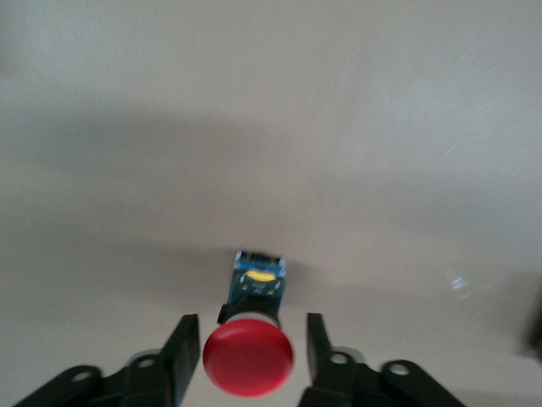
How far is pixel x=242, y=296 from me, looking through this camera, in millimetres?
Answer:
183 millimetres
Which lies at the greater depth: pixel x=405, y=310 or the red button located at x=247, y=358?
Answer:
Pixel x=405, y=310
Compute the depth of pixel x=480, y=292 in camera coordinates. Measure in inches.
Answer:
8.4 inches
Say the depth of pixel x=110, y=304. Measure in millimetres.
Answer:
207 millimetres
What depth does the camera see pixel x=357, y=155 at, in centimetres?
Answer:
18.7 centimetres
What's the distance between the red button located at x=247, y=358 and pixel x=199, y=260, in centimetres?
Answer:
7.7 centimetres
